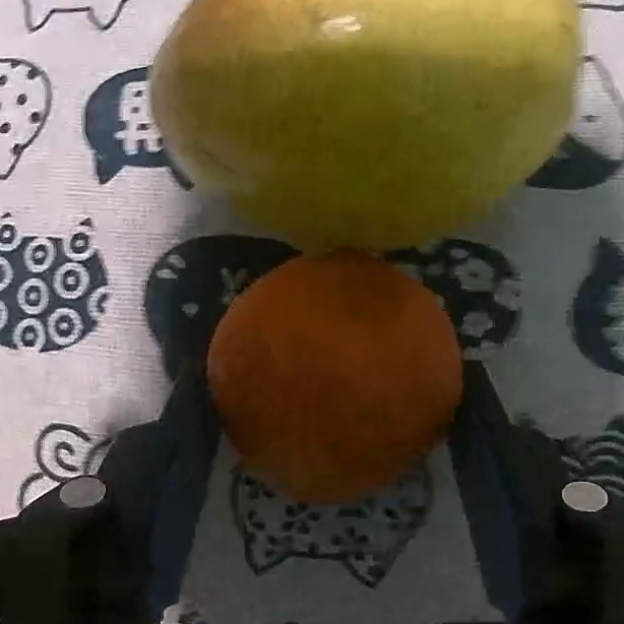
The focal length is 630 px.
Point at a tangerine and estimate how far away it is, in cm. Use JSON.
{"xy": [335, 372], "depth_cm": 9.5}
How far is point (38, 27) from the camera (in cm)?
16.1
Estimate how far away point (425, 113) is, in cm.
9.0
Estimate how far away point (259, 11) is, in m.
0.089
